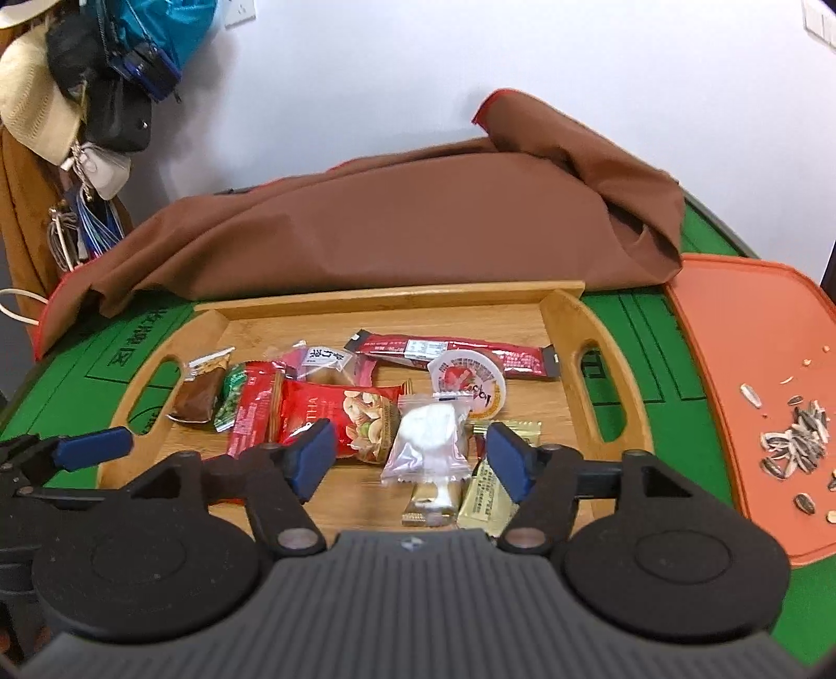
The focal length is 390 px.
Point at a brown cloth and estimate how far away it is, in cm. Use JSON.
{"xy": [397, 220], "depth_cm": 38.4}
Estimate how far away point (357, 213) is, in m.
0.388
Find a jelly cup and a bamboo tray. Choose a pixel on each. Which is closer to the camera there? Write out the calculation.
Jelly cup: at (468, 384), depth ≈ 23.5 cm
Bamboo tray: at (565, 319), depth ≈ 28.9 cm
Compare the depths: 23.5 < 28.9
Closer: jelly cup
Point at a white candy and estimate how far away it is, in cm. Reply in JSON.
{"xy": [431, 444], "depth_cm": 19.5}
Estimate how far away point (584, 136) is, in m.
0.435
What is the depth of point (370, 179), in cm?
41.0
